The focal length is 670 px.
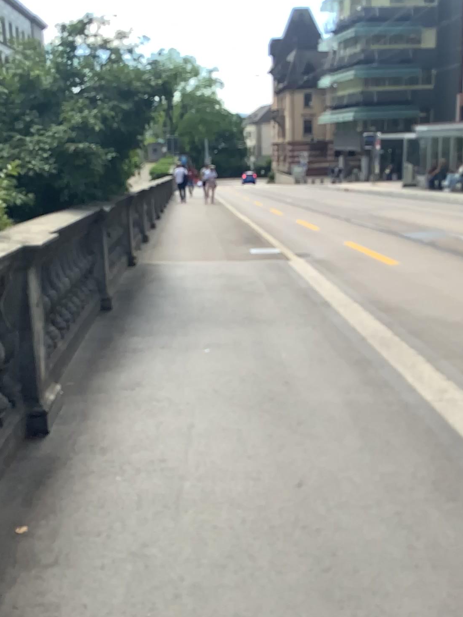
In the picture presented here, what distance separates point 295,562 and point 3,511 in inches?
48.3

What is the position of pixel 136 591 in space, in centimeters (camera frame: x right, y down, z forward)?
(-32, 95, 228)

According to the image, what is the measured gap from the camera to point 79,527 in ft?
8.77

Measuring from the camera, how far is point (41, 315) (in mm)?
3764

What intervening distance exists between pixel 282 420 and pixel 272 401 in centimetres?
29

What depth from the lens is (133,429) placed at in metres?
3.63

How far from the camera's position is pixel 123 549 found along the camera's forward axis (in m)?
2.52

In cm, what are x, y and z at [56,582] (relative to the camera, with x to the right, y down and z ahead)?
(-60, 94, 233)

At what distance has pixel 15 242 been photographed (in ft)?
11.0

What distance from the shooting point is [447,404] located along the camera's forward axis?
4017mm

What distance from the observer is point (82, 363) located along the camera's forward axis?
15.7 ft

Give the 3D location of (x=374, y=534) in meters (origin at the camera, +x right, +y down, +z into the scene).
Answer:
(0.55, 0.87, 2.64)

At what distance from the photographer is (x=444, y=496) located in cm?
294

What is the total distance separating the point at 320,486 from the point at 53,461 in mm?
1281

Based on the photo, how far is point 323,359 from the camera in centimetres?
476
